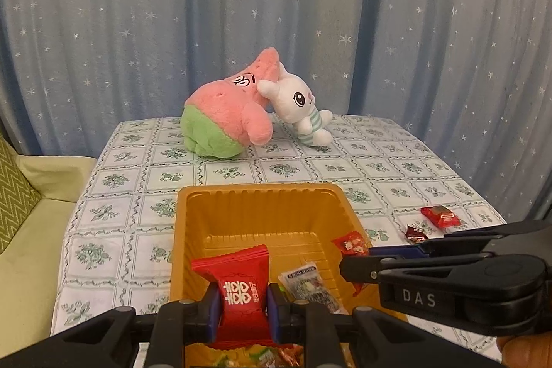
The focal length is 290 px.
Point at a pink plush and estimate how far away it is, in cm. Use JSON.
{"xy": [232, 101], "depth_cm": 45.8}
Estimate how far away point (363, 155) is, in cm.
56.3
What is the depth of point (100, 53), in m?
0.716
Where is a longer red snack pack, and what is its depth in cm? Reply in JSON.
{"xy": [241, 273], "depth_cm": 14.9}
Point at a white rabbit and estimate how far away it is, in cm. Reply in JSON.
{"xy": [292, 101], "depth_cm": 49.2}
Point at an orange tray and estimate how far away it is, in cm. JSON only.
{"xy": [295, 219], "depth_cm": 38.0}
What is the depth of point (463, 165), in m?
0.819
